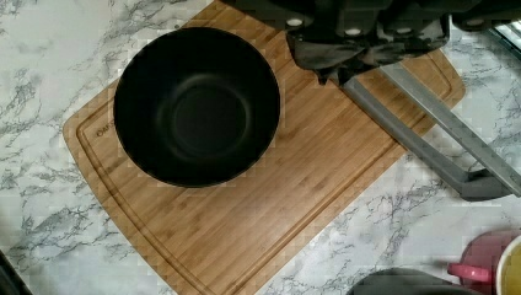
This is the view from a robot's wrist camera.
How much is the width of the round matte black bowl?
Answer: 16.8 cm.
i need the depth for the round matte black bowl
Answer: 45.0 cm.
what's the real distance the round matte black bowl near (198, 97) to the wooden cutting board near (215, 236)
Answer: 16.2 cm.
